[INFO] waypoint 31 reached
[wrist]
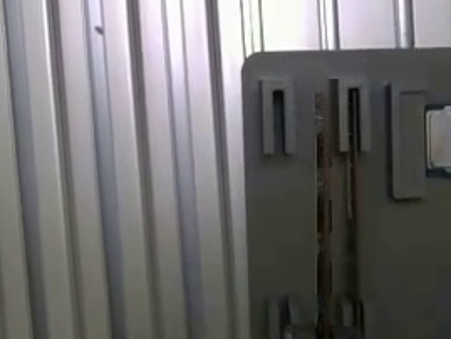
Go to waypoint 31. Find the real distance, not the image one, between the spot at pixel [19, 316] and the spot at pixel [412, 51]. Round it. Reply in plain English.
It comes to 24 centimetres.

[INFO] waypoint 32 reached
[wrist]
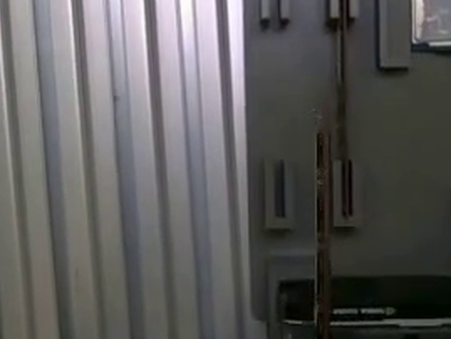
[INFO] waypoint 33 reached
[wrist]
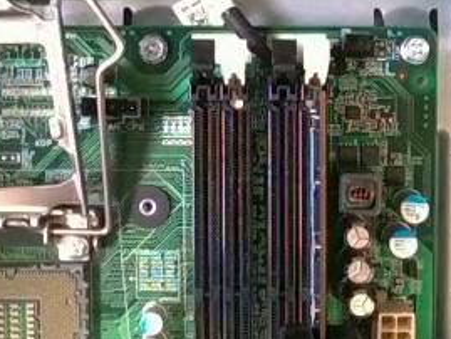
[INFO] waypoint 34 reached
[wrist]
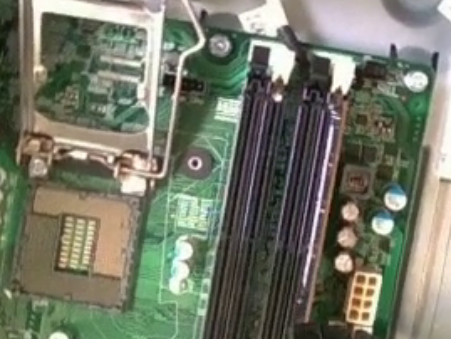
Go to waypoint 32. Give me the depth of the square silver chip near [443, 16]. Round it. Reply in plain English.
It's about 34 centimetres away.

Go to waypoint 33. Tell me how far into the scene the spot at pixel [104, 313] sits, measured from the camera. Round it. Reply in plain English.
Roughly 19 centimetres from the viewpoint.

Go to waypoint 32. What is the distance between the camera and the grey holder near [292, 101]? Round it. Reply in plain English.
36 centimetres.

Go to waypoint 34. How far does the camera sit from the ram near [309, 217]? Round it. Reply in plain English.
Its depth is about 24 centimetres.

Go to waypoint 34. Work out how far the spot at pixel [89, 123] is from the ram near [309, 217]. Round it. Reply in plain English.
About 9 centimetres.

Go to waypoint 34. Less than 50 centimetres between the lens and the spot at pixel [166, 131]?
yes

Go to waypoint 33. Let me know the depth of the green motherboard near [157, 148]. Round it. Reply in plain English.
Maybe 19 centimetres.

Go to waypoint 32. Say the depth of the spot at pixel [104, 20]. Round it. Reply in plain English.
About 37 centimetres from the camera.

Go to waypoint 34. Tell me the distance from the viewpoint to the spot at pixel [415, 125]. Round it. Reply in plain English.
Approximately 24 centimetres.

